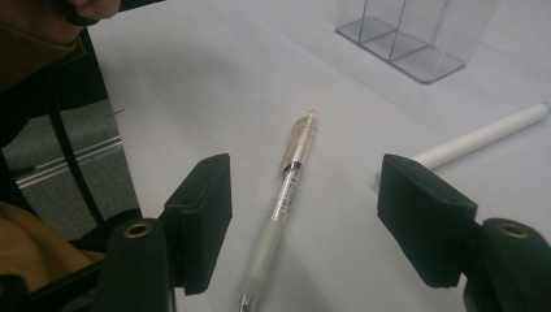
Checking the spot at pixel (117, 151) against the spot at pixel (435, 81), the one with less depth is the spot at pixel (435, 81).
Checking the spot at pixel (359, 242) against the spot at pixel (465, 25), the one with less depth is the spot at pixel (359, 242).
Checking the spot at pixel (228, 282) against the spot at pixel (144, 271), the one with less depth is the spot at pixel (144, 271).
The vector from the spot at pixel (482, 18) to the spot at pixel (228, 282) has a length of 26 cm.
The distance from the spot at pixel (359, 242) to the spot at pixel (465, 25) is 19 cm.
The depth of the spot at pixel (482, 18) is 22 cm.
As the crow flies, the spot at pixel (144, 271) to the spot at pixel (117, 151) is 134 cm.
